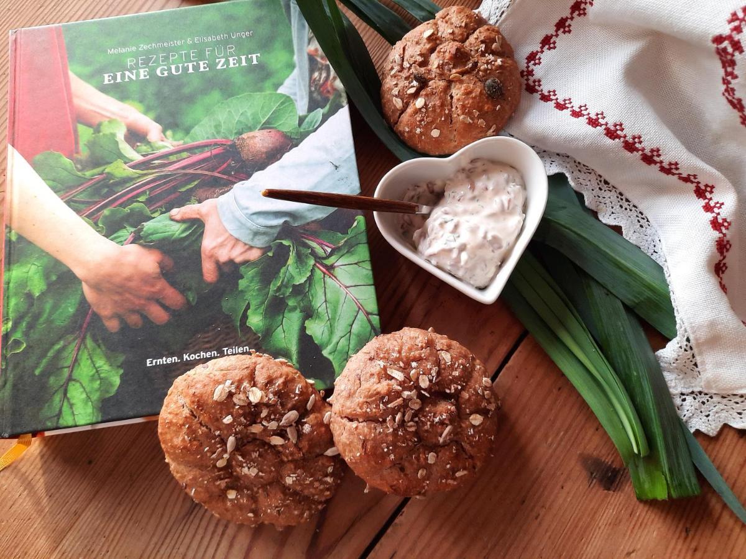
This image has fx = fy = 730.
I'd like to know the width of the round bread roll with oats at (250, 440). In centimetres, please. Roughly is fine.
10
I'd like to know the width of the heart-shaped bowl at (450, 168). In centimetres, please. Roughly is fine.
10
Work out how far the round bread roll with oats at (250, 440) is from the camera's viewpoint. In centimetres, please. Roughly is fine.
38
